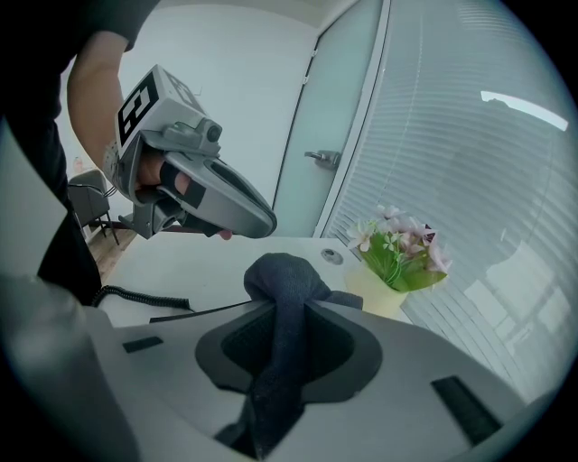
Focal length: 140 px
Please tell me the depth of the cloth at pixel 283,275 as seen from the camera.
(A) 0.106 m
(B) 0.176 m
A
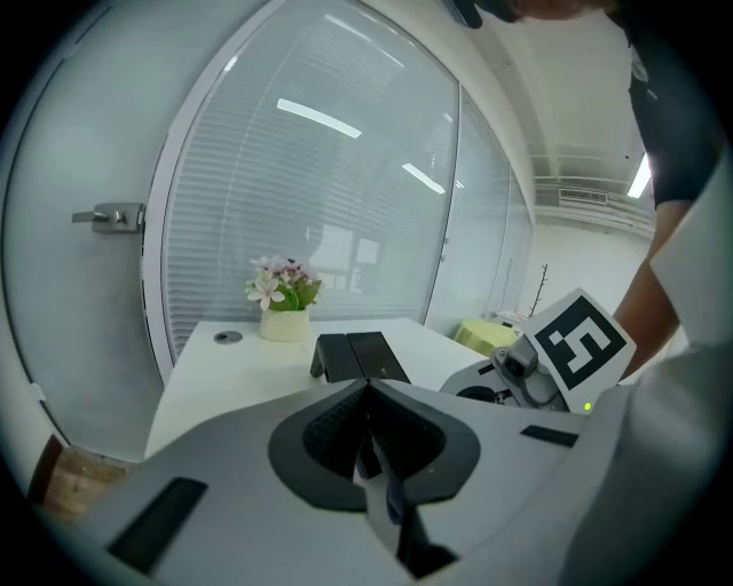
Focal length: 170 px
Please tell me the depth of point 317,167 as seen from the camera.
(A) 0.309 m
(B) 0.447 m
B
